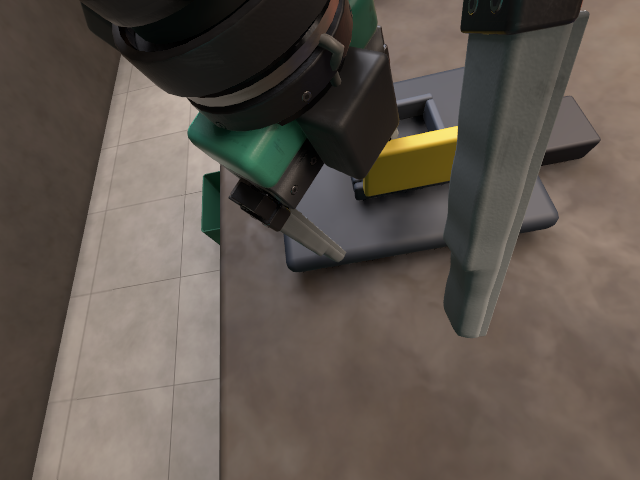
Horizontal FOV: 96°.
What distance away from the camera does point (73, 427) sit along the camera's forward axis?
101.4cm

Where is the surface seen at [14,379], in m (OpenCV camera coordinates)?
(-1.041, 0.475, 0.973)

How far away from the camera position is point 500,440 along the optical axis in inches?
8.32

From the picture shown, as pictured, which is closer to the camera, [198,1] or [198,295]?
[198,1]

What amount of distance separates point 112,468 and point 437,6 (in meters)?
1.48

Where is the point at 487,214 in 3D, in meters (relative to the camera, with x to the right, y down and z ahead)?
(0.045, -0.007, 0.076)

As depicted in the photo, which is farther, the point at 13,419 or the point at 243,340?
the point at 13,419

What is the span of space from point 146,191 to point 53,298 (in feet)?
1.87

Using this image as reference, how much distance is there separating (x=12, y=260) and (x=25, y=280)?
0.274 ft

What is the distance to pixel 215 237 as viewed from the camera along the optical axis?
108.9cm

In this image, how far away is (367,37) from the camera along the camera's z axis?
111 mm

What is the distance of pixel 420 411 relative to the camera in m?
0.23

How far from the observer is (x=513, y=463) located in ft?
0.67

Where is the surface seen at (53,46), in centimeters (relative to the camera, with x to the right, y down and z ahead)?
(-126.6, -91.9, 135.6)

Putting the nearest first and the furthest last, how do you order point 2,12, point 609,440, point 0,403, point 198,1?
point 198,1
point 609,440
point 0,403
point 2,12

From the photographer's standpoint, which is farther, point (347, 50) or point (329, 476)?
point (329, 476)

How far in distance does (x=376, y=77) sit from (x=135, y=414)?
51.38 inches

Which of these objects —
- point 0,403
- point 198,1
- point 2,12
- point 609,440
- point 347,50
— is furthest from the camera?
point 2,12

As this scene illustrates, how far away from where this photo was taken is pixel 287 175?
0.11m

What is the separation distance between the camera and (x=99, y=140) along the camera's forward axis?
1527 mm

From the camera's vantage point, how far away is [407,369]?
0.24 meters

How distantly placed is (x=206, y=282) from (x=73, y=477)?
29.45 inches

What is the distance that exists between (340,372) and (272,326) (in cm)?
7.4
